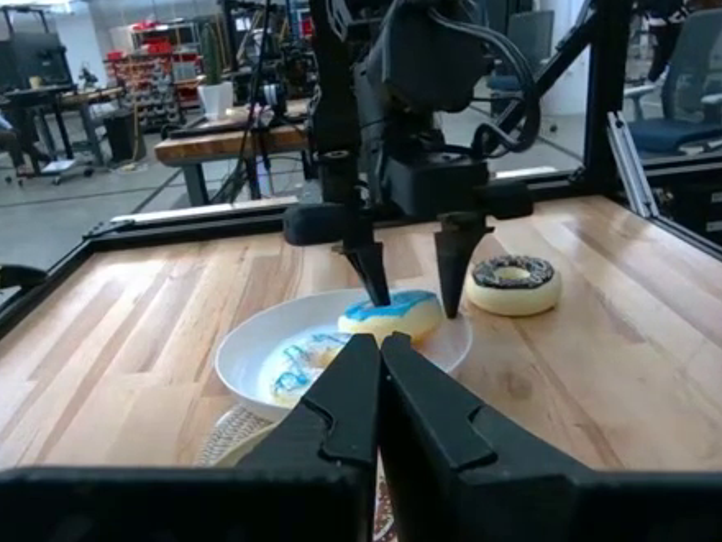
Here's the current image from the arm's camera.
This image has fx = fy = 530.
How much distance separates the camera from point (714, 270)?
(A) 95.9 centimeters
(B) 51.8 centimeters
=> B
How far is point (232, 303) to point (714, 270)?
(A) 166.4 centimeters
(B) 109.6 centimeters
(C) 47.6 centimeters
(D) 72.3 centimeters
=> C
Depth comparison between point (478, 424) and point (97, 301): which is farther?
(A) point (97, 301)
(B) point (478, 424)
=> A
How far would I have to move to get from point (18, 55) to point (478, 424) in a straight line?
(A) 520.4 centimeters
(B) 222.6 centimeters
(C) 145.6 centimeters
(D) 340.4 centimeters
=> A
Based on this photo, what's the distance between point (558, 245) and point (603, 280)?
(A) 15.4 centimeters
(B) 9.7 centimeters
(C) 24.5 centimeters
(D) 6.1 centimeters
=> B
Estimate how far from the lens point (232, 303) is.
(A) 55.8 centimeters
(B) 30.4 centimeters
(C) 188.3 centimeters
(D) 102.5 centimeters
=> A
